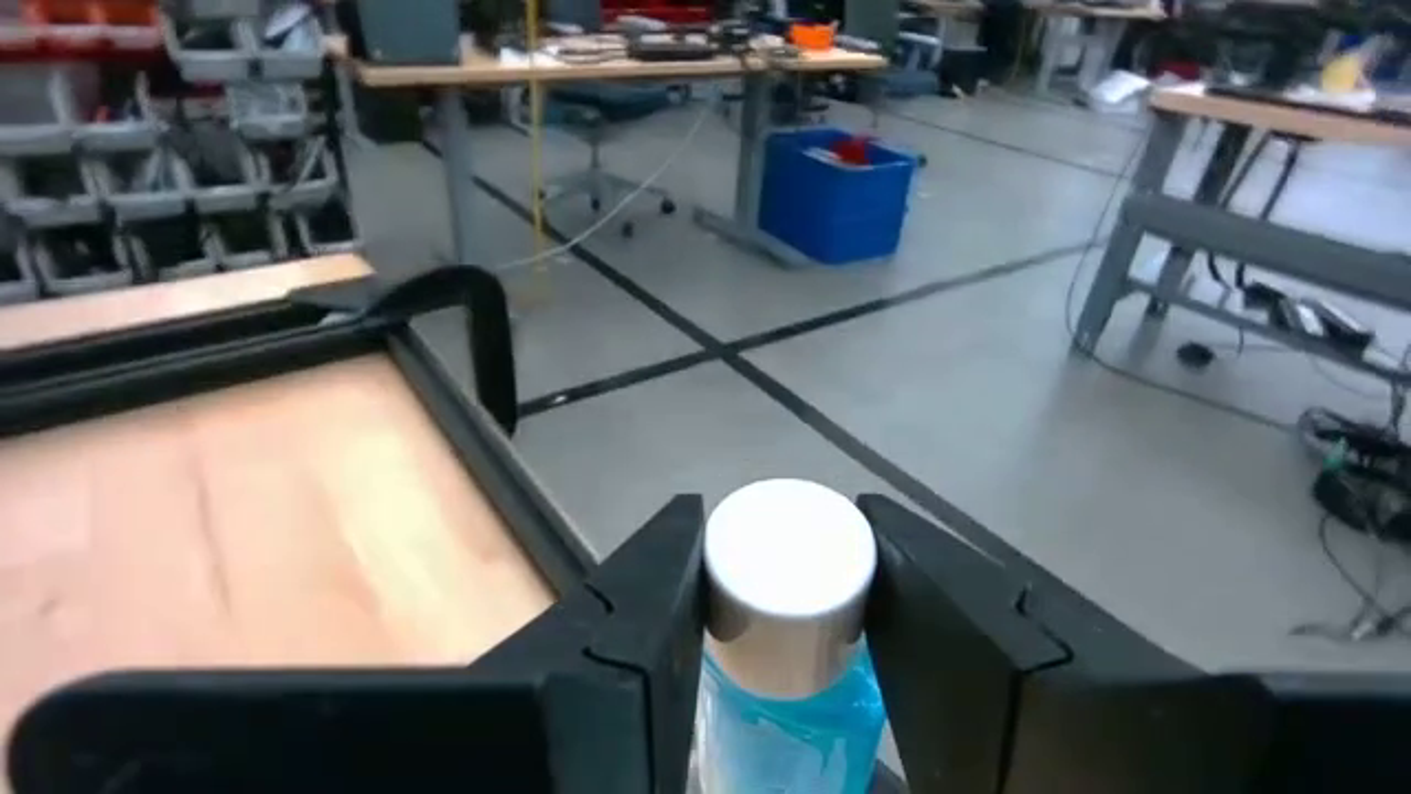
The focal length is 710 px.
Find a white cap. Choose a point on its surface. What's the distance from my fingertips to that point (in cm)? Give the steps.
Where the fingertips would meet: pixel (777, 523), depth ≈ 10.9 cm
White cap: pixel (790, 548), depth ≈ 9.0 cm
Ahead = object depth − fingertip depth = 9.0 − 10.9 = -1.9 cm
Right of the fingertips ≈ 0.0 cm
Down from the fingertips ≈ 0.0 cm
Straight-line distance = √(ahead² + right² + down²) = √((-1.9)² + 0.0² + 0.0²) = 1.9 cm
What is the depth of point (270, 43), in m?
1.647
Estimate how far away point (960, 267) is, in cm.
293.3
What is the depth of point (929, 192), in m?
3.779
